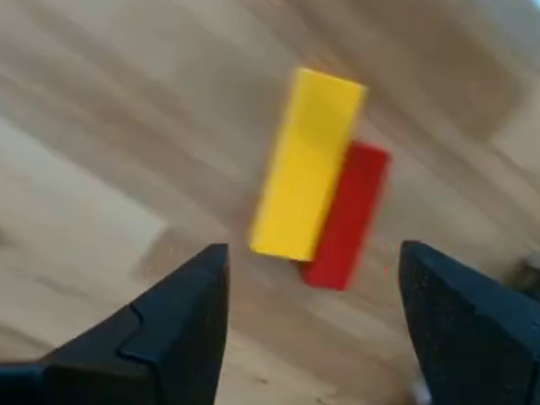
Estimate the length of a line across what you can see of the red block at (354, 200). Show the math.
Real size ≈ 7.7 cm
Endpoints: (322, 287), (375, 147)
Size in the image = √((375 - 322)² + (287 - 147)²) = 150 px
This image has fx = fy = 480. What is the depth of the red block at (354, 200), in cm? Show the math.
Depth = focal length · real size / size in the image = 480 · 7.7 / 150 = 24.6 cm
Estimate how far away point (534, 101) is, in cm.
25.6
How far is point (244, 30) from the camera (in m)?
0.222
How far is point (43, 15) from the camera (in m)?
0.206
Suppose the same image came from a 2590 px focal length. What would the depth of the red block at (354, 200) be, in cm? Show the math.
Depth = focal length · real size / size in the image = 2590 · 7.7 / 150 = 133.0 cm
